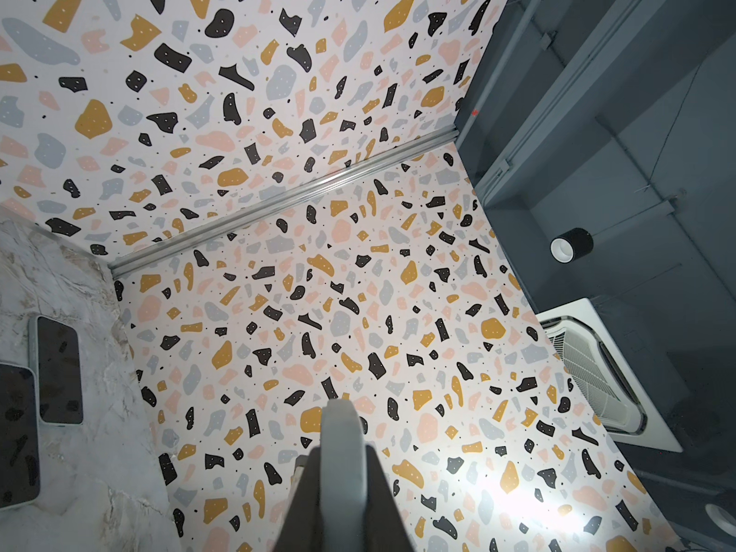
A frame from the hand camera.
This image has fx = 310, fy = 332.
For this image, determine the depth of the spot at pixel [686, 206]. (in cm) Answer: Approximately 222.1cm
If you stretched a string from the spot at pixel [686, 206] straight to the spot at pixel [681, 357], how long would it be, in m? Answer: Approximately 1.038m
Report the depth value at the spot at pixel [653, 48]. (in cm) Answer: Approximately 202.4cm
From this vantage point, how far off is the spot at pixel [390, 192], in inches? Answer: Approximately 34.4in
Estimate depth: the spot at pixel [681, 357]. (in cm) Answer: Approximately 248.2cm
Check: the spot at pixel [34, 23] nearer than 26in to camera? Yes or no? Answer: Yes
